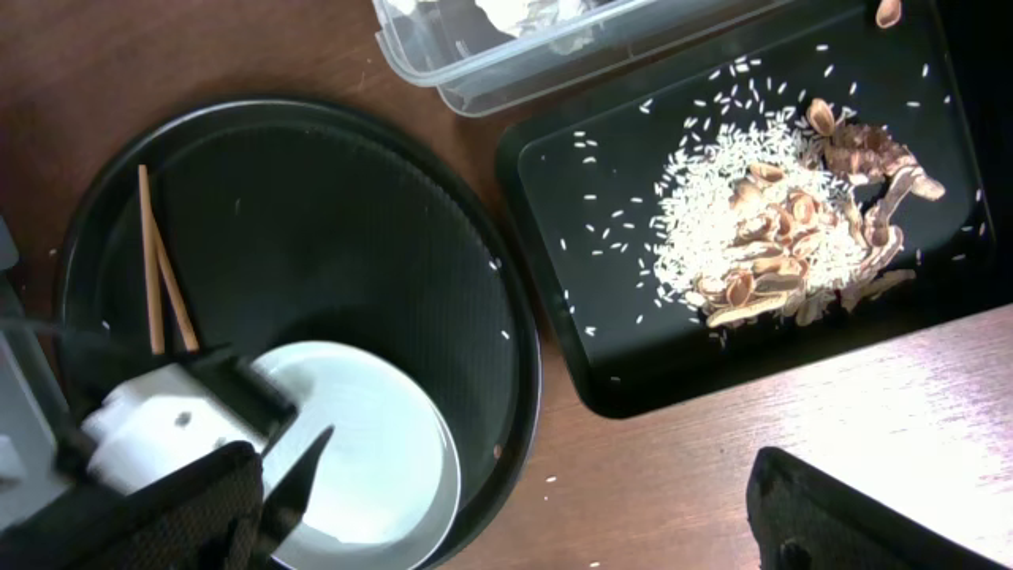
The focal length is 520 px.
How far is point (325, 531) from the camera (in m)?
0.387
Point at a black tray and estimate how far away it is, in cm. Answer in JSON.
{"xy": [652, 363], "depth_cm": 33.7}
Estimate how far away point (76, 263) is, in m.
0.372
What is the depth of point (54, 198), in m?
0.383
